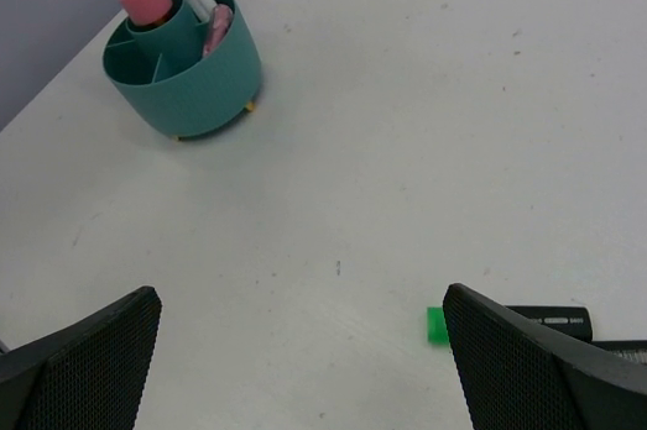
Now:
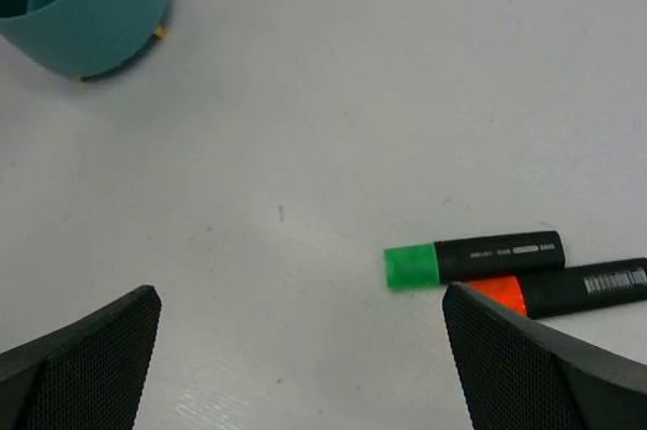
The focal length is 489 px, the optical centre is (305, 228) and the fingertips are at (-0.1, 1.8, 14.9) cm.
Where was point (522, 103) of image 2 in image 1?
[562, 194]
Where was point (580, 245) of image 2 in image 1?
[607, 322]
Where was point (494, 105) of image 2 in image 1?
[536, 193]
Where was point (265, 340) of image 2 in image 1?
[312, 377]
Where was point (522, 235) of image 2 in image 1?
[554, 308]
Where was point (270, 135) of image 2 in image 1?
[334, 200]
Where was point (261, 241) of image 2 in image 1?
[318, 290]
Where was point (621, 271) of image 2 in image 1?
[645, 349]
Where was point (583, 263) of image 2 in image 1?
[609, 339]
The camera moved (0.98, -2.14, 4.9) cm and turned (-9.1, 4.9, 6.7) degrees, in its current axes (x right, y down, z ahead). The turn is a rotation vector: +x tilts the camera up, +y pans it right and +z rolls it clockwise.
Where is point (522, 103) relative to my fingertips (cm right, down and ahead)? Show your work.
Match in image 1: (562, 194)
Lens distortion: small
Without the rotation = (562, 194) rotated by (9.1, -4.9, -6.7) degrees = (507, 90)
Parallax in x = 507 - 522 = -15 px
Pixels from centre = 507 - 305 = 202 px
Depth = (focal length * move right - pixels from centre * move ahead) / parallax = (489 * 0.98 - 202 * 4.9) / (-15) = (479.22 - 989.8) / (-15) = -510.58 / (-15) = 34.0 cm
Right of the camera ~ 15.3 cm
Down from the camera ~ -8.9 cm
Offset = (right, down, depth) - fingertips = (15.3, -8.9, 34.0) - (-0.1, 1.8, 14.9) = (15.4, -10.7, 19.1) cm
Between the fingers? no
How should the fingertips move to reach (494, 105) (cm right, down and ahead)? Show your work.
Match in image 1: (536, 193)
Lens distortion: small, but the point shifts too little to triangulate reliably
Depth by eye ~ 33.6 cm
Right of the camera ~ 13.1 cm
Down from the camera ~ -8.6 cm
Offset = (right, down, depth) - fingertips = (13.1, -8.6, 33.6) - (-0.1, 1.8, 14.9) = (13.2, -10.4, 18.7) cm
Between the fingers? no
